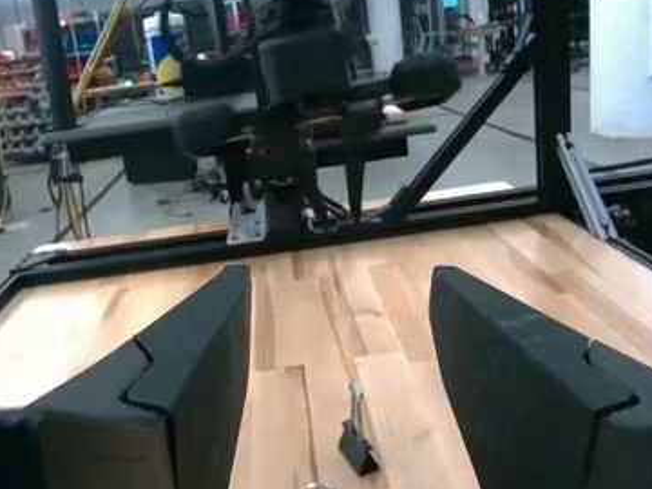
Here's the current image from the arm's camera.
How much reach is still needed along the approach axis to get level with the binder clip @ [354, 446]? Approximately 0.175 metres
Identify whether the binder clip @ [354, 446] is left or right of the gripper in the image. Right
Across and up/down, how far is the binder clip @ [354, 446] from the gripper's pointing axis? Right: 0.027 metres, then down: 0.204 metres
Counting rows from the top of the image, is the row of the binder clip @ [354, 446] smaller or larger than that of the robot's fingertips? Larger
